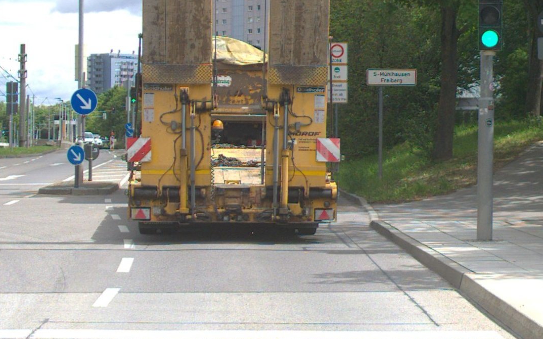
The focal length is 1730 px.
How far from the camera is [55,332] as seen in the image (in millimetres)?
12747

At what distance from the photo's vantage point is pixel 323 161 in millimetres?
20452

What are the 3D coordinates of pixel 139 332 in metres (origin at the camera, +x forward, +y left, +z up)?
(12.73, 0.96, -1.19)

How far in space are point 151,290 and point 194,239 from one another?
6224mm

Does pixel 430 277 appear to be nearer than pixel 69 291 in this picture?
No

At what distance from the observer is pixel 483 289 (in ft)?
49.4

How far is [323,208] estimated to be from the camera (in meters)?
20.6

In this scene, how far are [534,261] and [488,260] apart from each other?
0.52 meters

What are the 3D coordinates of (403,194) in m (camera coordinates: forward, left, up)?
(32.40, -2.47, -0.46)

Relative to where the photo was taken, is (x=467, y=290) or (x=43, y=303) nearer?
(x=43, y=303)

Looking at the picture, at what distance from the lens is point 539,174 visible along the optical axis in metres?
33.9

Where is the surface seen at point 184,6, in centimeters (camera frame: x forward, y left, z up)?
(2018, 102, 189)

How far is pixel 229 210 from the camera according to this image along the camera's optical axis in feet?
67.4

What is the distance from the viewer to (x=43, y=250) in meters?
19.8

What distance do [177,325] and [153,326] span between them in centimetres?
18

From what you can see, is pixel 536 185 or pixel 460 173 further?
pixel 460 173

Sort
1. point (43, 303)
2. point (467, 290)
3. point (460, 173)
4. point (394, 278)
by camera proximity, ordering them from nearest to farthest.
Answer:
point (43, 303) → point (467, 290) → point (394, 278) → point (460, 173)

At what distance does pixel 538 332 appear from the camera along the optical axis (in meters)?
12.1

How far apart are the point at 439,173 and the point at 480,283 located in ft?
66.8

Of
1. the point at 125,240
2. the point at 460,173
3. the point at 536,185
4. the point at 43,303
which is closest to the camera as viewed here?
the point at 43,303

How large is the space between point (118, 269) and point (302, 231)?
4644 mm

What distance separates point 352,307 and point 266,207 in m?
6.29

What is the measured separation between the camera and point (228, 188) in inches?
808
